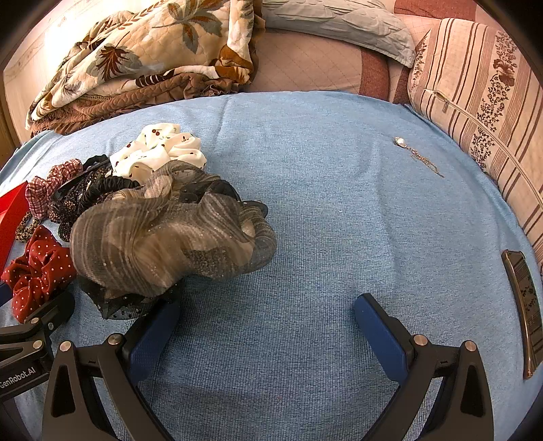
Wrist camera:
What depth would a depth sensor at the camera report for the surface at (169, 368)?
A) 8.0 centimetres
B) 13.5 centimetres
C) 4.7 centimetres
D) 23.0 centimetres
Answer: A
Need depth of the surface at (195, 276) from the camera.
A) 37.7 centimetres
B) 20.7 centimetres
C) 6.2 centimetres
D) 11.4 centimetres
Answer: D
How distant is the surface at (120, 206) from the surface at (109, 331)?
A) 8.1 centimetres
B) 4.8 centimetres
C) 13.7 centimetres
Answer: A
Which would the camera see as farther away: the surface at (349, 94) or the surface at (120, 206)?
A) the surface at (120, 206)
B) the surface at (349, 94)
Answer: B
